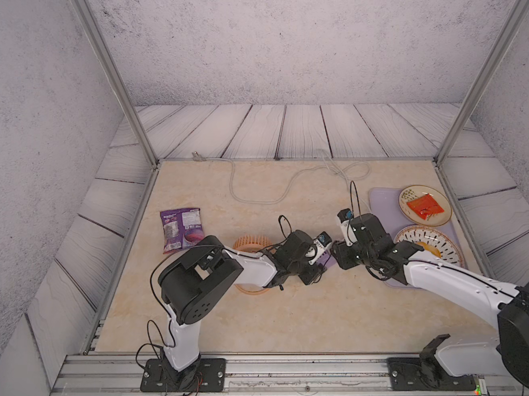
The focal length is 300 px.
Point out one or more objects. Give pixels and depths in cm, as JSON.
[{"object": "red snack packet", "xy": [425, 206], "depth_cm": 105.2}, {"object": "beige plate with red packet", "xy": [424, 204], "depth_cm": 106.4}]
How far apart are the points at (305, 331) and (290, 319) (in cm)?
5.1
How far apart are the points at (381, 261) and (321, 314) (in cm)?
30.6
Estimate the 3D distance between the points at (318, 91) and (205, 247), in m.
0.71
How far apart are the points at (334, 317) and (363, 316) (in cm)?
8.2
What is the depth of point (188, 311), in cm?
47.6
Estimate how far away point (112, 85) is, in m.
0.97
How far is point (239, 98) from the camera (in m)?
1.06
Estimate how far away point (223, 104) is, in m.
1.08
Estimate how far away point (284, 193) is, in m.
1.12
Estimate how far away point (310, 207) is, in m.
1.09
